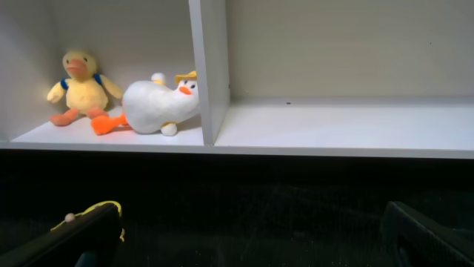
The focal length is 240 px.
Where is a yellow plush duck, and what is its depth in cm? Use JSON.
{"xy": [86, 96], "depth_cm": 41.5}
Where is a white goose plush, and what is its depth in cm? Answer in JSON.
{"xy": [158, 107], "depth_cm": 33.1}
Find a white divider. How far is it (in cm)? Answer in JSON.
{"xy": [211, 107], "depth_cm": 31.1}
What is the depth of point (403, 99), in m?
0.45
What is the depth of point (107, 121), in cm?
37.0
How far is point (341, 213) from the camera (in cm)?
32.6
